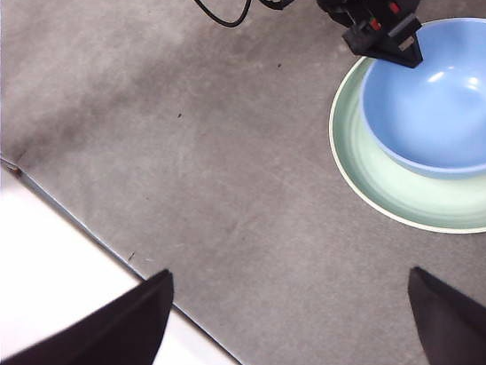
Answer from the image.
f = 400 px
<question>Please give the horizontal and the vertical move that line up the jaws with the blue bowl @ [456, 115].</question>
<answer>5.7 inches right, then 0.1 inches up</answer>
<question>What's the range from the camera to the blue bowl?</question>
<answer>13.8 inches</answer>
